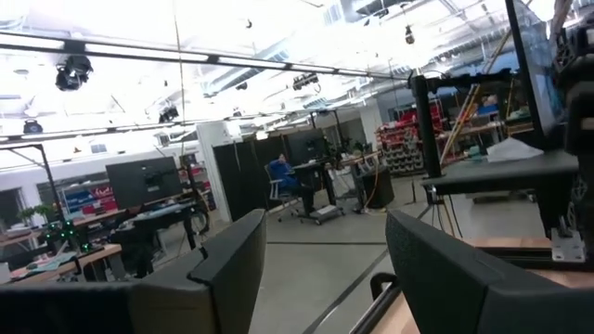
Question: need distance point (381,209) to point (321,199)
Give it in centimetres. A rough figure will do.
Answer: 108 cm

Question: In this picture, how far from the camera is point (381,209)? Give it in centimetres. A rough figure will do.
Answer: 473 cm

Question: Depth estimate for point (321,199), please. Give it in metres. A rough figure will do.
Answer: 5.30 m

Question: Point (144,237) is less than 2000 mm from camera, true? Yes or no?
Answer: No

